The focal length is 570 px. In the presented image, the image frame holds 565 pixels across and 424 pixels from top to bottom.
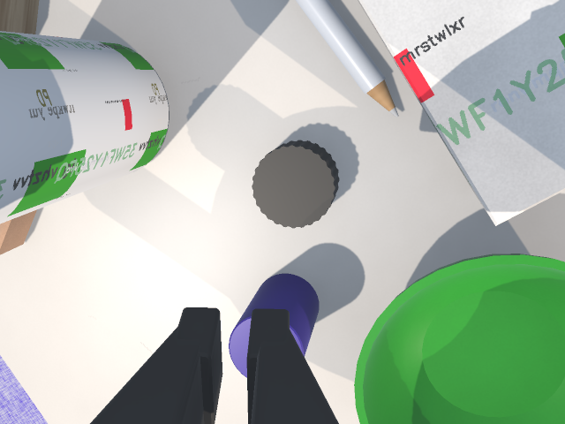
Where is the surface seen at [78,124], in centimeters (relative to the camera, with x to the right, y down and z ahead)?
(-5.7, -2.5, 15.6)

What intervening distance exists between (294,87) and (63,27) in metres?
0.10

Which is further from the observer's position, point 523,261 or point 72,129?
point 523,261

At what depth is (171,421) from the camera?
82 millimetres

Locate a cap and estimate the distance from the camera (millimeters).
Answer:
[296,184], 204 millimeters

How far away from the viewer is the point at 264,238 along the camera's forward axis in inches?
9.05

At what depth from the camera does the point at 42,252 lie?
9.91 inches

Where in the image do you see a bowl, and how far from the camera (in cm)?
[503, 347], 21.8 cm

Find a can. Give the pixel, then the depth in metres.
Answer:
[9, 126], 0.128 metres

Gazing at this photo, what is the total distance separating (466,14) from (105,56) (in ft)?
0.37

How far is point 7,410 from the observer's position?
1.19 m

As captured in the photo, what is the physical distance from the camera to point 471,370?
222 mm

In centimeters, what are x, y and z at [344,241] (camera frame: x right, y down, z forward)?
(2.4, 1.2, 22.4)

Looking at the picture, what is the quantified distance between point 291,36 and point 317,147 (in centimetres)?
4.2

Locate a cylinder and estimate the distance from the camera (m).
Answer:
(277, 297), 0.207 m

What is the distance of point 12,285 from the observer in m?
0.26

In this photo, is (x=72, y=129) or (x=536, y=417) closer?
(x=72, y=129)

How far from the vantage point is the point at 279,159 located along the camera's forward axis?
0.667 ft

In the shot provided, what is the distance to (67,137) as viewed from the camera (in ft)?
0.50

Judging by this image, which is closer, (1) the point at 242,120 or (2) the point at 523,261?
(2) the point at 523,261

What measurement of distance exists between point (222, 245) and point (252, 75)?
70 millimetres
